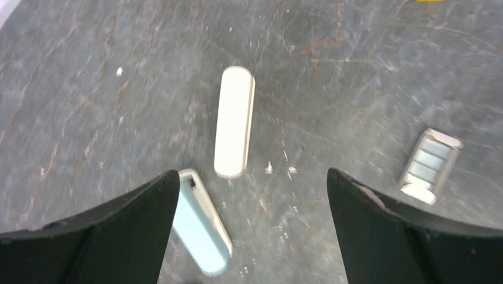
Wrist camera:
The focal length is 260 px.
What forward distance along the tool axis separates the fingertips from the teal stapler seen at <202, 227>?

11 mm.

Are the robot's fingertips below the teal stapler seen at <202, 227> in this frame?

No.

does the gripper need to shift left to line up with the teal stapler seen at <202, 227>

Yes.

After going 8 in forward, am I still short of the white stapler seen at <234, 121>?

No.

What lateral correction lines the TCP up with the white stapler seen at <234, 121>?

Left by 17 mm.

